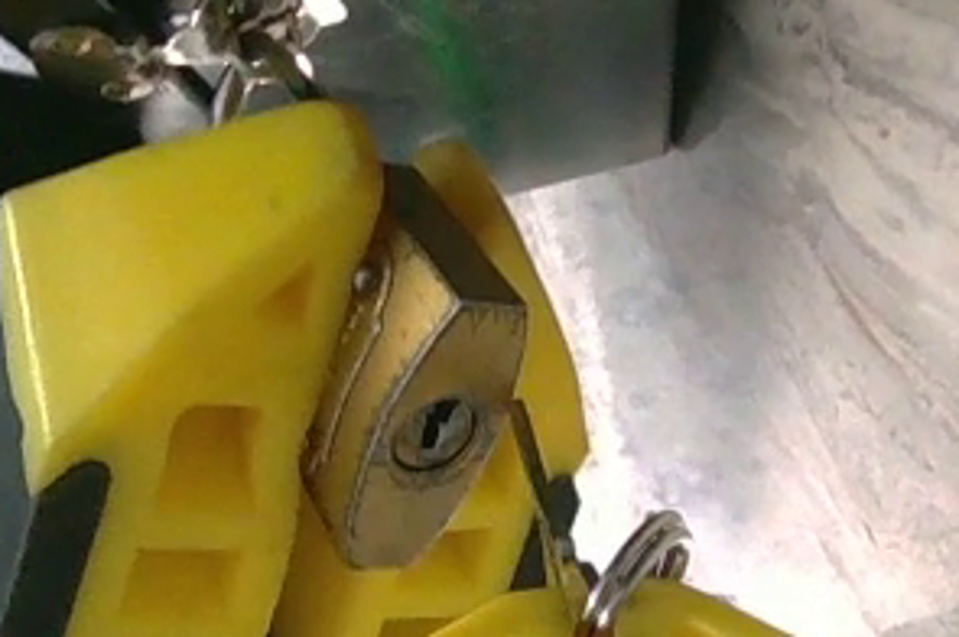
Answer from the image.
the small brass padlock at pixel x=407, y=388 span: 34 millimetres
